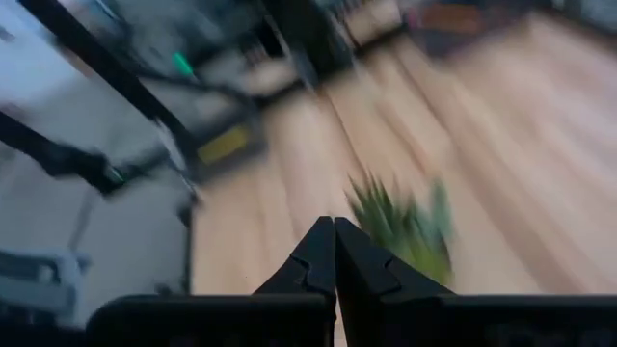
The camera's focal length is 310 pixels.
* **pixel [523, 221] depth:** 36.2 cm
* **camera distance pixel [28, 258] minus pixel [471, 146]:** 71.5 cm
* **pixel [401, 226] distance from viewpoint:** 33.2 cm
